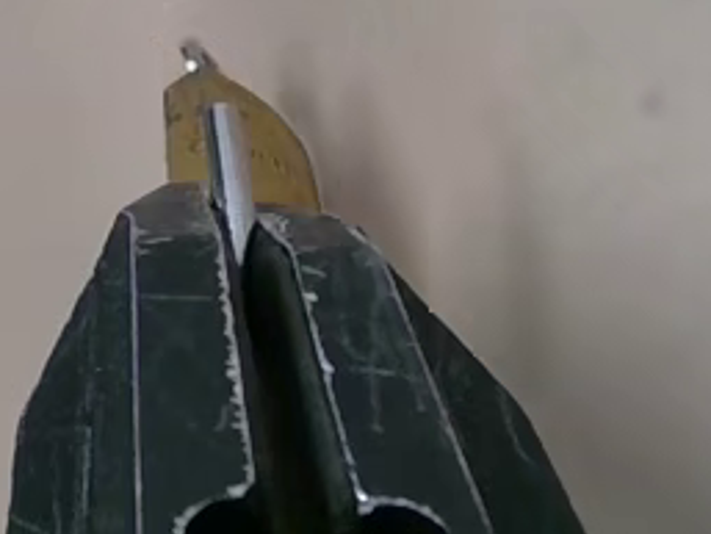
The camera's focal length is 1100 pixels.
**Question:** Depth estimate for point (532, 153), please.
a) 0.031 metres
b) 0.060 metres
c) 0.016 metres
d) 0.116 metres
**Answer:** d

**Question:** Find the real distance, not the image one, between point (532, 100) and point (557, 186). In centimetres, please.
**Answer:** 1.0 centimetres

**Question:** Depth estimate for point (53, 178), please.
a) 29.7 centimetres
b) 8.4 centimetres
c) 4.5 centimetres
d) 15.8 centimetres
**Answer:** d

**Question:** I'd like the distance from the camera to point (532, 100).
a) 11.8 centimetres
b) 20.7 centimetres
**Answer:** a

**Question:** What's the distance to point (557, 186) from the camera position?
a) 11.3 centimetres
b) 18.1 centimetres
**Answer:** a

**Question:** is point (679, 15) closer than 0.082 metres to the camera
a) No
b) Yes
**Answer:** a

